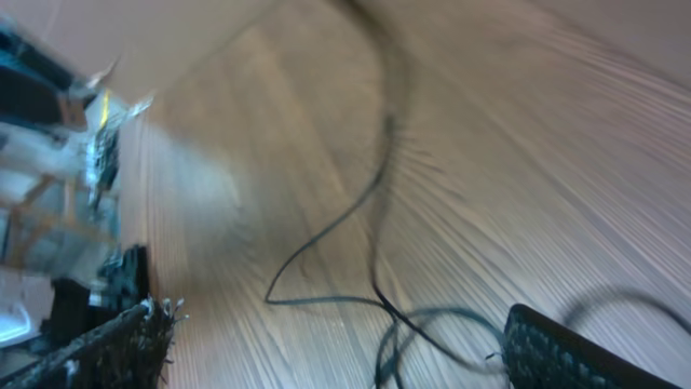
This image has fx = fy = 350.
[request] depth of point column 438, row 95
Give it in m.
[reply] 0.510 m
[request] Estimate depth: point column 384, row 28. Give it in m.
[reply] 0.624 m
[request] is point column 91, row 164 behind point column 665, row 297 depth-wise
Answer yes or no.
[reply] yes
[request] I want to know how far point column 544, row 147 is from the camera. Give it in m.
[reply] 0.413 m
